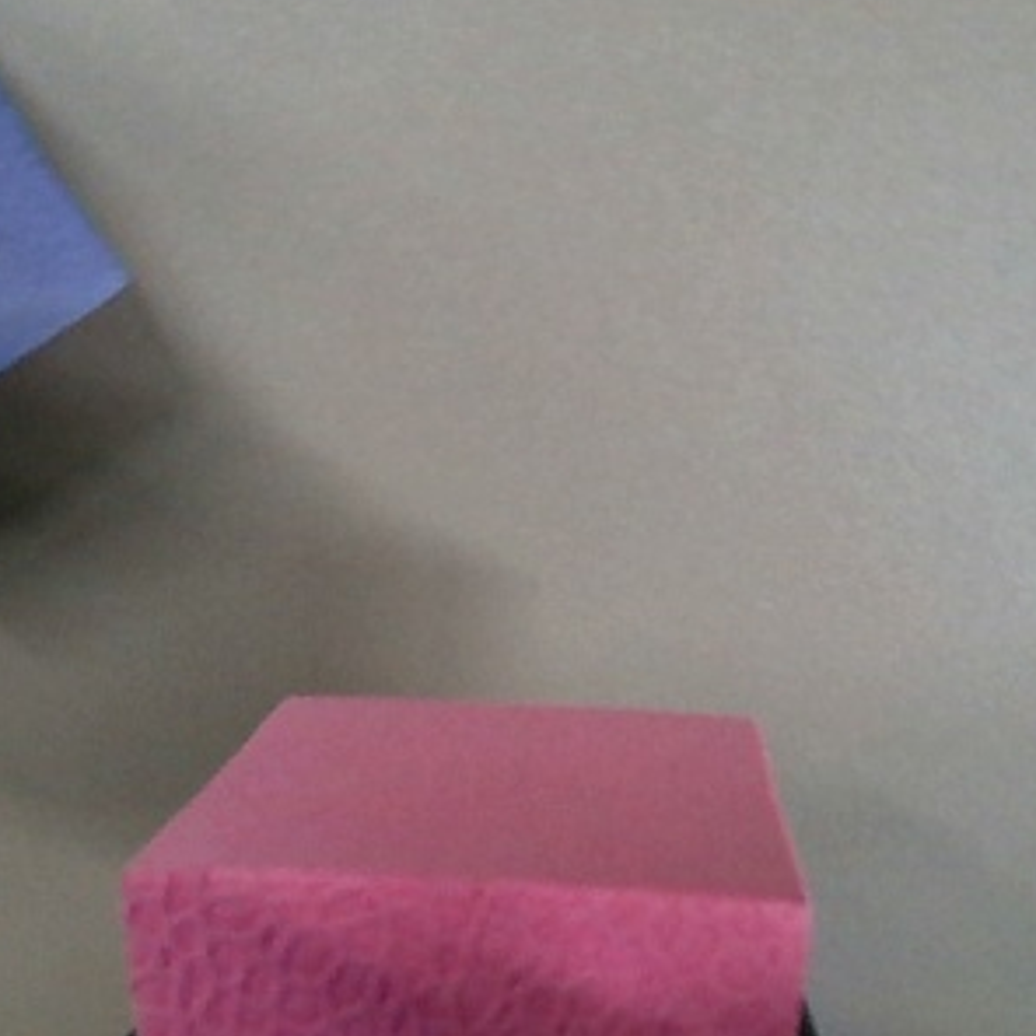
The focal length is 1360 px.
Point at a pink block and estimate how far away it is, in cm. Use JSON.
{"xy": [467, 957], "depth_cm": 11.3}
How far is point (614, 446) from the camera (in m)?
0.240
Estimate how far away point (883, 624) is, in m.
0.248
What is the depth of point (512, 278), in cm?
23.4
